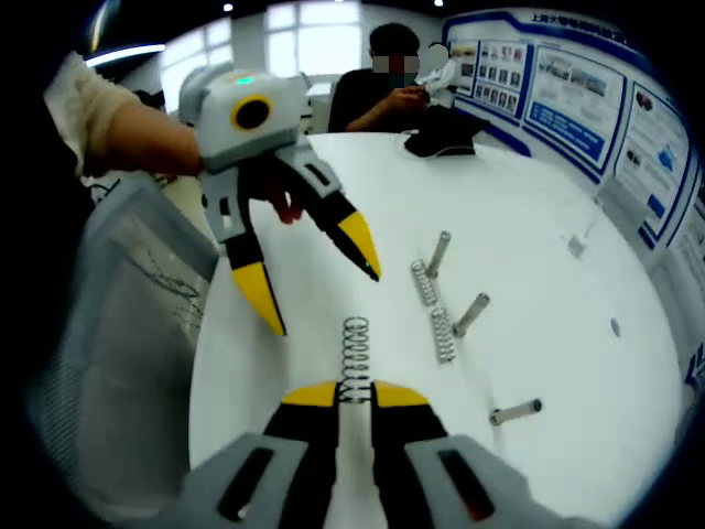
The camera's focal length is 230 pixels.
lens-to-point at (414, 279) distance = 0.248 m.
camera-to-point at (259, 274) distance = 0.131 m.
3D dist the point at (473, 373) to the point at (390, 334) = 0.087 m.
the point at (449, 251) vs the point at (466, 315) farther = The point at (449, 251).
